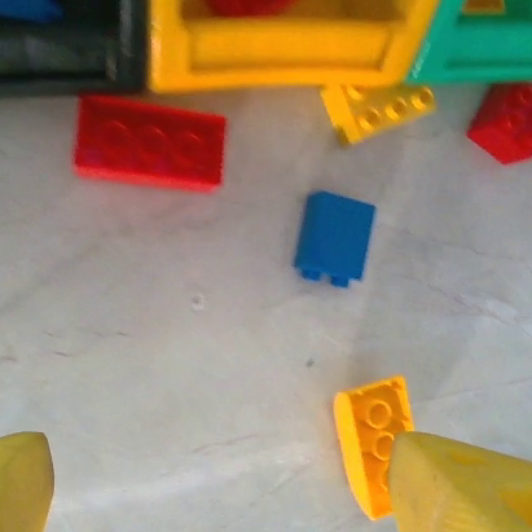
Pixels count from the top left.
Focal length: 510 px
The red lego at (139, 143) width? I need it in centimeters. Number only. 3.4
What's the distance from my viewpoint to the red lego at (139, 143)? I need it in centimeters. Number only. 21.7
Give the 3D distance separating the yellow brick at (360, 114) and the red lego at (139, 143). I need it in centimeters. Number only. 10.8
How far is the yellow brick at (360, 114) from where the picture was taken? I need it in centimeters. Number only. 24.4
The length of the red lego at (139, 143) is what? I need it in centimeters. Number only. 6.2
